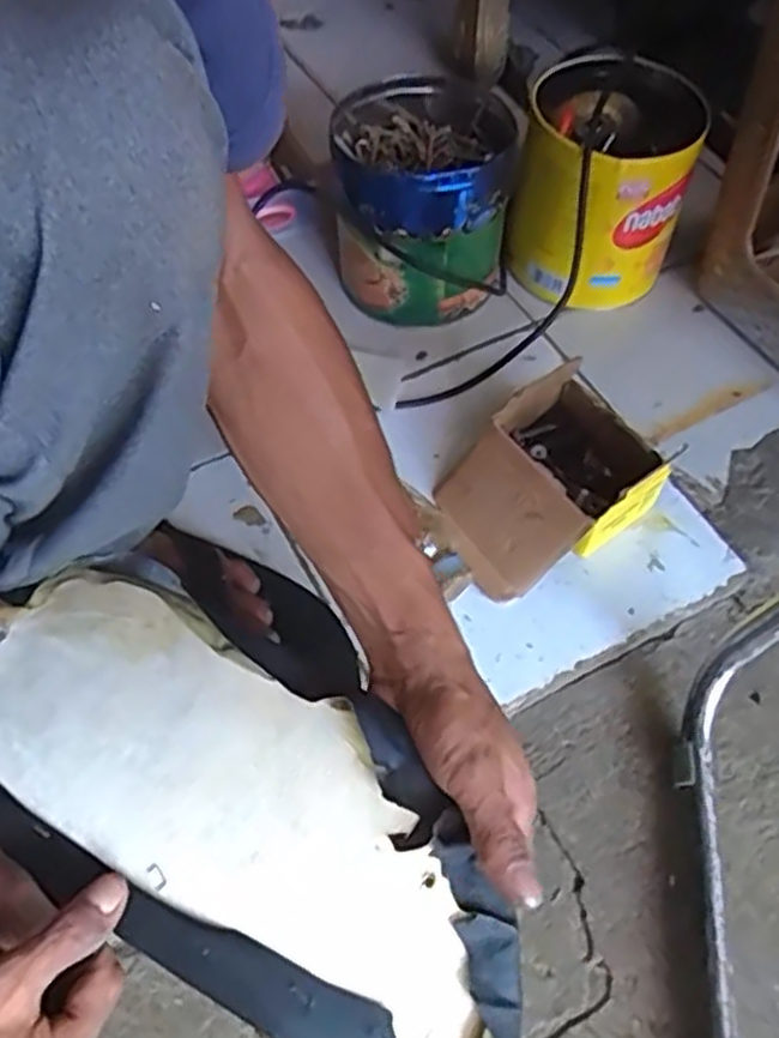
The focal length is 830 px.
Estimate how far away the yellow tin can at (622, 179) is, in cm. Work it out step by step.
Opposite edges: (636, 57), (552, 303)
True size: about 23.3 cm
Size in the image = sqrt((636 - 552)^2 + (303 - 57)^2) = 260 px
Depth = focal length * true size / size in the image = 830 * 23.3 / 260 = 74.4 cm
